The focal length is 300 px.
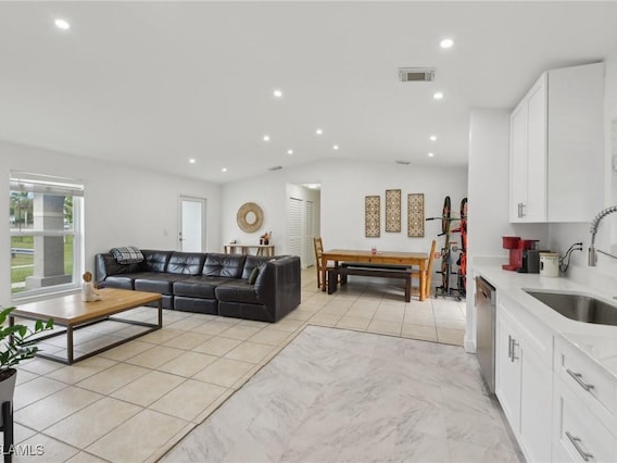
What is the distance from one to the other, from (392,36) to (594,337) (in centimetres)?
213

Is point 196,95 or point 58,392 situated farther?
point 196,95

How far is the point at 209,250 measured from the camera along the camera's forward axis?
26.0 feet

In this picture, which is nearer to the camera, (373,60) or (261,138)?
(373,60)

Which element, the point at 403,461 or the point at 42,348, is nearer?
the point at 403,461

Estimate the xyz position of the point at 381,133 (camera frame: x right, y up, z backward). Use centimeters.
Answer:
(112, 149, -449)

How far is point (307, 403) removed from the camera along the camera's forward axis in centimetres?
213

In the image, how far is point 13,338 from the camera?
198cm

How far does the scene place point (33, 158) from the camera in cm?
438

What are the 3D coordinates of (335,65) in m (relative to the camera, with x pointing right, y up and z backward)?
(0.24, 1.47, -2.63)

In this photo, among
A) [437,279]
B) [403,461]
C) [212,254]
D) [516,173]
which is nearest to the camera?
[403,461]

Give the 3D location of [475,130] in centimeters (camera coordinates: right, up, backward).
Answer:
(175, 105, -307)

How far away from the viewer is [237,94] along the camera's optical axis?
3.34m

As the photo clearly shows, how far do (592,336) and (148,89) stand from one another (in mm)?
3877

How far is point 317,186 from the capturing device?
8230 millimetres

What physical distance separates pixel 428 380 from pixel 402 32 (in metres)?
2.67

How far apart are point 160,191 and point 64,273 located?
2.31 m

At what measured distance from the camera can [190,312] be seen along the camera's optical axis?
4241 millimetres

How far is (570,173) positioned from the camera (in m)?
2.08

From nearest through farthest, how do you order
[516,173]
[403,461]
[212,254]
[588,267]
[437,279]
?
[403,461]
[588,267]
[516,173]
[212,254]
[437,279]

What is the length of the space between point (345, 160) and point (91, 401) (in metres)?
5.86

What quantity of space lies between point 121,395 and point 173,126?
3.36 meters

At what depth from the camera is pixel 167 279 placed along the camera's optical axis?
4.48m
